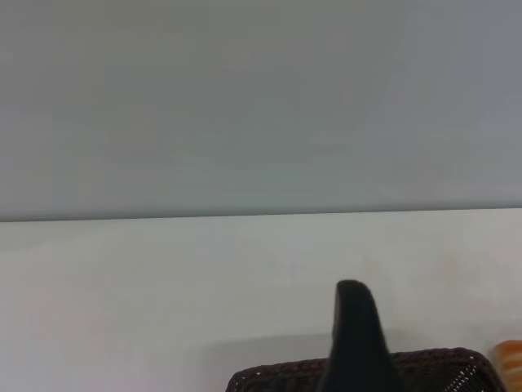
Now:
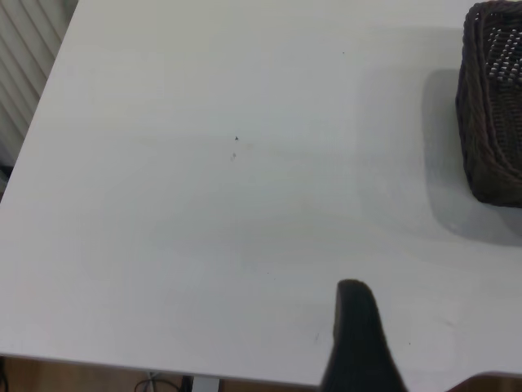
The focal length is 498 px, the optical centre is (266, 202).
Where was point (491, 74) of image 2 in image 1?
out of view
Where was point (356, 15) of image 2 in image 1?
[136, 342]
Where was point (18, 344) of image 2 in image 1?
out of view
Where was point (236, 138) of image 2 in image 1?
out of view
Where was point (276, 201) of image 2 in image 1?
out of view
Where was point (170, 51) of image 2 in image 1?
out of view
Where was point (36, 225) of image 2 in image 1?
out of view
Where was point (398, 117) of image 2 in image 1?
out of view
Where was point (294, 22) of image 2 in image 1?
[70, 363]
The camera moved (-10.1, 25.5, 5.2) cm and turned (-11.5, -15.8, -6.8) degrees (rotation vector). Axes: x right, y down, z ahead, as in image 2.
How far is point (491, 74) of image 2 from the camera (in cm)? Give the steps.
Same point in image 1: out of view, so can't triangulate
Estimated depth ≈ 52.0 cm
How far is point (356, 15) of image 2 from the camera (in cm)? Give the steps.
Same point in image 1: (136, 342)
Lens distortion: small
Corrected for the turn = (136, 342) rotated by (11.5, 15.8, 6.8) degrees = (269, 228)
Parallax in y = 228 − 15 = 213 px
Pixels from centre = 228 − 202 = 26 px
Depth = (focal length × move down − pixels from centre × move ahead) ÷ parallax = (498 × 25.5 − 26 × 5.2) ÷ 213 = (12699 − 135.2) ÷ 213 = 12563.8 ÷ 213 = 59.0 cm
